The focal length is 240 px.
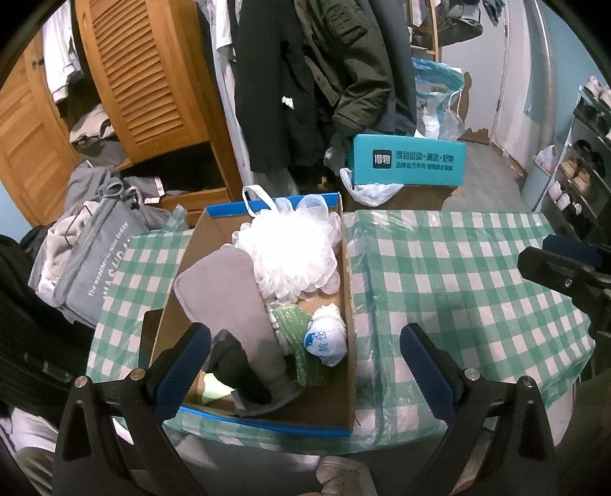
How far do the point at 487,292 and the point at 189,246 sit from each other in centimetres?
51.7

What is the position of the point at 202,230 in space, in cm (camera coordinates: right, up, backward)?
(-16.6, 4.4, -35.5)

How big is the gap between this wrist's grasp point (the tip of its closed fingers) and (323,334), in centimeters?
12.8

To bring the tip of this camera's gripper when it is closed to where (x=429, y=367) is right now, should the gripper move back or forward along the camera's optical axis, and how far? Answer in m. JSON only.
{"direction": "back", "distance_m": 0.056}

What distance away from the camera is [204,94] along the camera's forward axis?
1.840 ft

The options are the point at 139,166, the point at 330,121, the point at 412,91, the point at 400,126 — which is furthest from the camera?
the point at 139,166

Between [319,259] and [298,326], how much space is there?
3.52 inches

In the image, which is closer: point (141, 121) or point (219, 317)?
point (219, 317)

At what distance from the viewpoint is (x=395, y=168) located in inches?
21.98

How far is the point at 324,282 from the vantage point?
30.1 centimetres

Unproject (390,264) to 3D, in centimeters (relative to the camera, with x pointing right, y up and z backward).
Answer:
(14.5, -1.2, -37.3)

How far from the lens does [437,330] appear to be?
0.998 ft

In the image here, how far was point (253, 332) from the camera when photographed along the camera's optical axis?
0.822 feet

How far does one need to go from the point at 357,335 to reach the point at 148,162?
108.0 centimetres

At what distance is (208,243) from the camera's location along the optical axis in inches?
14.63

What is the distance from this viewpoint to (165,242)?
1.577ft

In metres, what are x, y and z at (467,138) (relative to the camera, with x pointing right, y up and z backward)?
(1.312, 0.951, -1.356)

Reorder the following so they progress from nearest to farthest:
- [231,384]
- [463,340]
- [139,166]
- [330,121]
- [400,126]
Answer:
[231,384], [463,340], [400,126], [330,121], [139,166]

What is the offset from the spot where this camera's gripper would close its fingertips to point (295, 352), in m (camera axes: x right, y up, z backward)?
(-0.009, -0.072, -0.116)

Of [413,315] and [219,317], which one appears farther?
[413,315]

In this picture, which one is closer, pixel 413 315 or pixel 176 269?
pixel 413 315

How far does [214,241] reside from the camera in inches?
15.37

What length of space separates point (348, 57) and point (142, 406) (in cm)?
68.2

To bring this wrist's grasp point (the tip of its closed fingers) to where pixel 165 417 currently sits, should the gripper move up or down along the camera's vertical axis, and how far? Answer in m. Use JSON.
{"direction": "down", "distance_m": 0.022}

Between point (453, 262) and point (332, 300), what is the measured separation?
0.242 meters

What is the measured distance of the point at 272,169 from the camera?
624mm

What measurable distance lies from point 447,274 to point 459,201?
0.867m
